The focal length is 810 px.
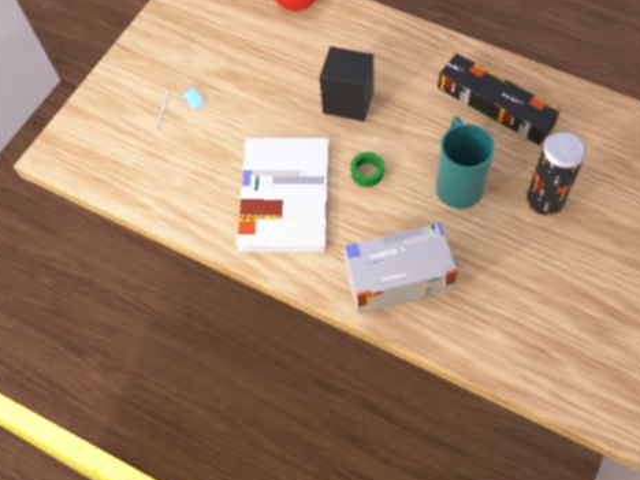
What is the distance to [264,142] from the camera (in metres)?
1.153

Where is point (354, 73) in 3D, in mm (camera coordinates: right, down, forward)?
(48, -231, 1110)

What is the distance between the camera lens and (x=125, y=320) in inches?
81.00

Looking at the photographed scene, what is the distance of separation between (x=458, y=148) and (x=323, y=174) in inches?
7.51

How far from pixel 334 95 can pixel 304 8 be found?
199 millimetres

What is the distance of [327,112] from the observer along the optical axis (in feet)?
3.877

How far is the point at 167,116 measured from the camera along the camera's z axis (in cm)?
120.1

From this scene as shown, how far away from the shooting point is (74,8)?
253.7cm

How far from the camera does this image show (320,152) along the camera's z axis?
114.1 cm

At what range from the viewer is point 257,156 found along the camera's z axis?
3.752 feet

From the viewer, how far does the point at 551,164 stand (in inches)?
38.67

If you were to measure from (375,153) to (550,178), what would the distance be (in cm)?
25.1

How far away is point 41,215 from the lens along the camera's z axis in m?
2.209

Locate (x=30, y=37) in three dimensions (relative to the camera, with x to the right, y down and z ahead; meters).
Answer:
(-0.782, -0.549, 2.221)

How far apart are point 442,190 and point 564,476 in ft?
3.376

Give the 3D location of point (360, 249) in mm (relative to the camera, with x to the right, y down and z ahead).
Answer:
(51, 12, 1016)

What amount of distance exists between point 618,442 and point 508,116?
1.534 feet
